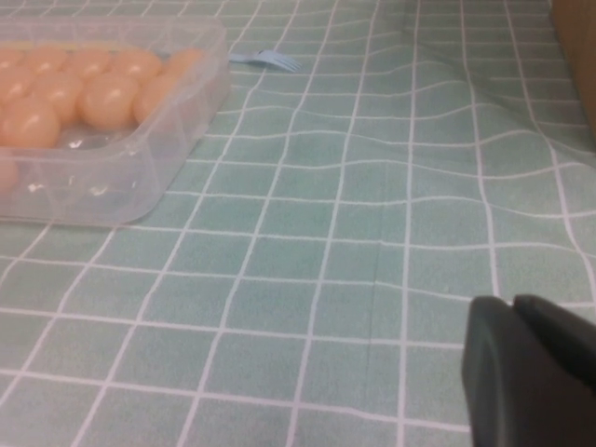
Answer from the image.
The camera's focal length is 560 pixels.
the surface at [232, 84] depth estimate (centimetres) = 52
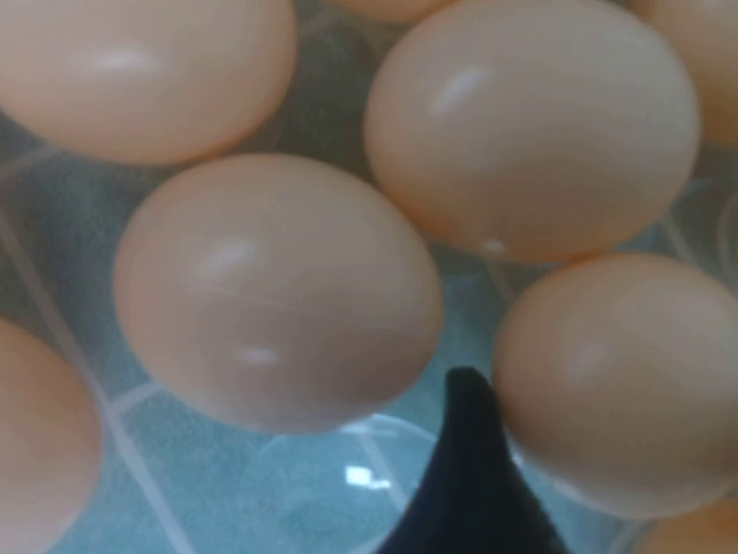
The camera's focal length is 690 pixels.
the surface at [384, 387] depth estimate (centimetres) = 11
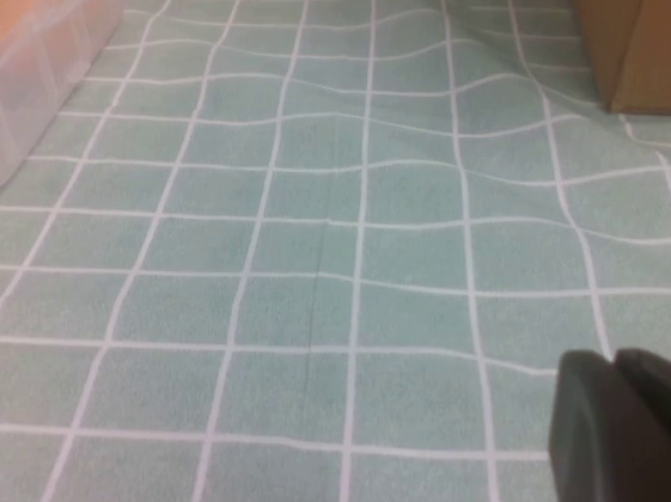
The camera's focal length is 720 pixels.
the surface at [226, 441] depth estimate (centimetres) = 25
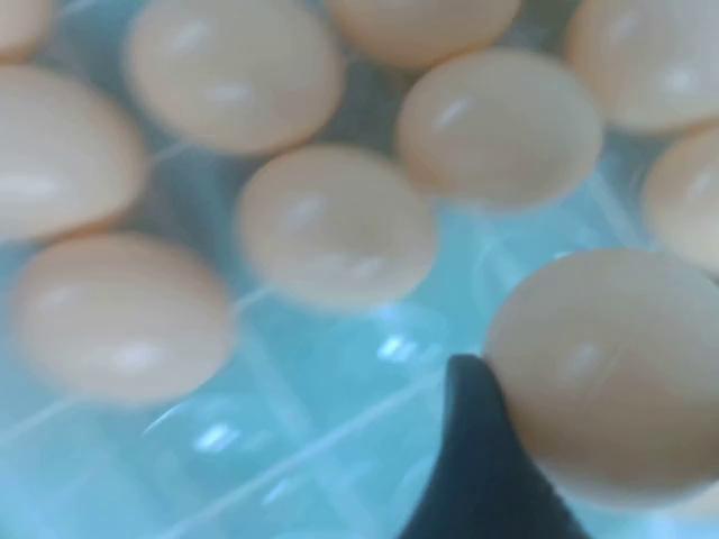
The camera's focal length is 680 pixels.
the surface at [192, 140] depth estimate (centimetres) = 17
